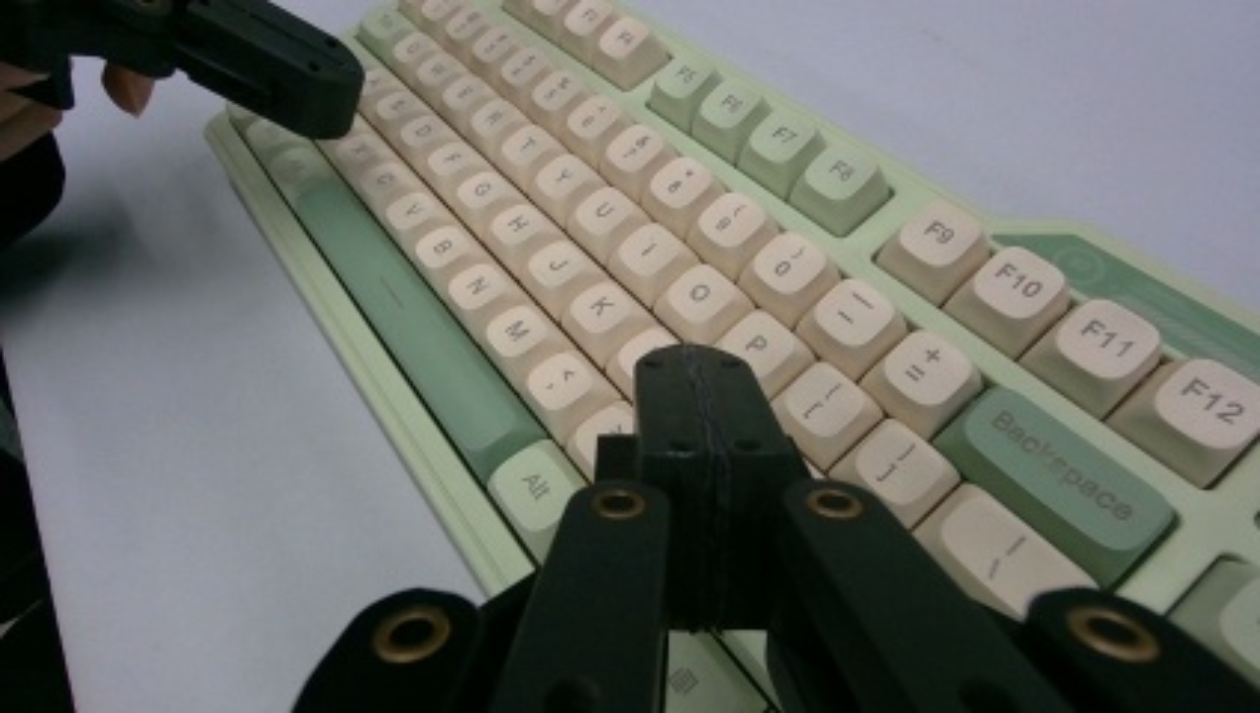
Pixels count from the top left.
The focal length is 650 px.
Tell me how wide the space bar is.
1.7 cm.
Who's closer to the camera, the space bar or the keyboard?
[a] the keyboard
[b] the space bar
b
